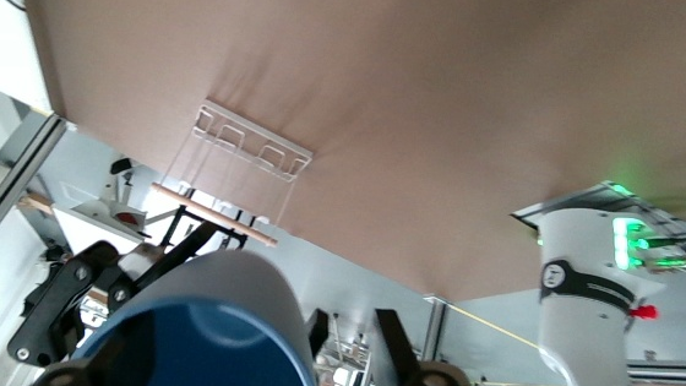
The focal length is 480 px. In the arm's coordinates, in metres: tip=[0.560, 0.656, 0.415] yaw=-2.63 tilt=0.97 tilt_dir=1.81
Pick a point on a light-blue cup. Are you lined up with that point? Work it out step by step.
Light-blue cup: pixel (233, 381)
Going straight down, the gripper lands at: (272, 310)
Offset right in the image ≈ -0.011 m
Offset up in the image ≈ -0.052 m
Image right, in the arm's axes = (cos(yaw), sin(yaw)) = (cos(-2.63), sin(-2.63)) = (-0.872, -0.490)
Image up, in the arm's axes = (-sin(yaw), cos(yaw)) = (0.490, -0.872)
Move = offset right * image right + offset up * image up = -0.011 * (-0.872, -0.490) + (-0.052) * (0.490, -0.872) = (-0.016, 0.051) m
Target = tip + move = (0.560, 0.656) + (-0.016, 0.051) = (0.544, 0.707) m
Distance to move = sqrt((-0.016)^2 + 0.051^2) = 0.053 m
Lined up (within 0.02 m)? 0.053 >= 0.02, so no
